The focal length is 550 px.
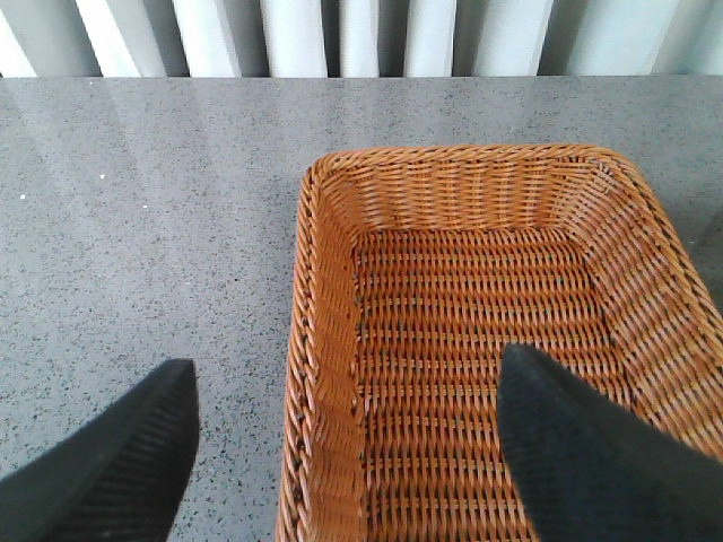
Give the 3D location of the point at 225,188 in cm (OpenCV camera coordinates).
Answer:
(-12.1, -5.1, 49.0)

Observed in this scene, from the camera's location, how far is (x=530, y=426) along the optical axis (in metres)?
0.097

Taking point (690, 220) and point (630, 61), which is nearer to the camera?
point (690, 220)

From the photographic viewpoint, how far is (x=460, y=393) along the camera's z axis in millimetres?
345

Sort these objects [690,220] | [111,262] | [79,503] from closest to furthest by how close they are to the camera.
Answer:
1. [79,503]
2. [111,262]
3. [690,220]

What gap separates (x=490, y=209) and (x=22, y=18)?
0.503 meters

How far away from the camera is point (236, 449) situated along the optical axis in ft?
1.098

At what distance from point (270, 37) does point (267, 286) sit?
12.26 inches

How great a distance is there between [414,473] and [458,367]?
7.4cm

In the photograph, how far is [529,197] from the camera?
1.410ft

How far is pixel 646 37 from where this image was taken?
57.2 centimetres

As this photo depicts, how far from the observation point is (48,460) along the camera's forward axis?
0.075 metres

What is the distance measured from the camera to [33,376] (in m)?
0.370

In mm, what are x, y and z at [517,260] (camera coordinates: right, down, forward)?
(117, 11, 417)

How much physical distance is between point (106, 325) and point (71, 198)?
0.148 meters

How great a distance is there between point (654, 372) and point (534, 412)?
0.932 feet

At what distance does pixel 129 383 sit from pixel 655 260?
0.349 meters

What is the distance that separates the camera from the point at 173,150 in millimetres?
524

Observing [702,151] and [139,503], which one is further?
[702,151]

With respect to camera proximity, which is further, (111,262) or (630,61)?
(630,61)

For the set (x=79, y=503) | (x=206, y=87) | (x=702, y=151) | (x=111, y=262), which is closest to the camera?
(x=79, y=503)

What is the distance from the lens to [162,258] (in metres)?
0.436

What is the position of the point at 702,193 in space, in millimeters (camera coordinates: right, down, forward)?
(296, -46, 487)
